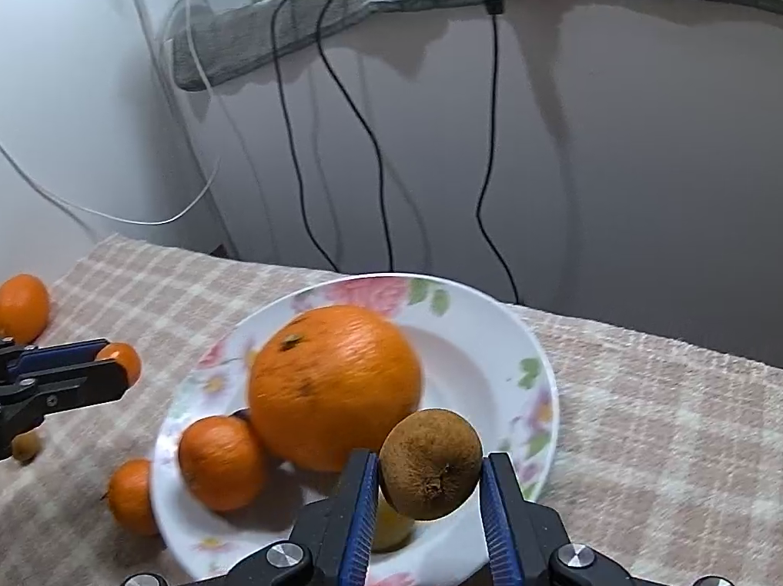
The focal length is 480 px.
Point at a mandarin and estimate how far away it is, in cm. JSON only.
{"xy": [132, 497], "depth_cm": 17.4}
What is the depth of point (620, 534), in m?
0.16
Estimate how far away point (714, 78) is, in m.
0.25
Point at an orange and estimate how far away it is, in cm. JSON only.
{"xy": [21, 306], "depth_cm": 32.2}
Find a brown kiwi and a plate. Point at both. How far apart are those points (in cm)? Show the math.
Brown kiwi: pixel (429, 468), depth ≈ 10.9 cm
Plate: pixel (496, 337), depth ≈ 21.3 cm
Gap across the image ≈ 4.5 cm
Depth gap = 21.3 - 10.9 = 10.4 cm
Distance = √(gap across the image² + depth gap²) = √(4.5² + 10.4²) = 11.3 cm
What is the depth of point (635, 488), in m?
0.18
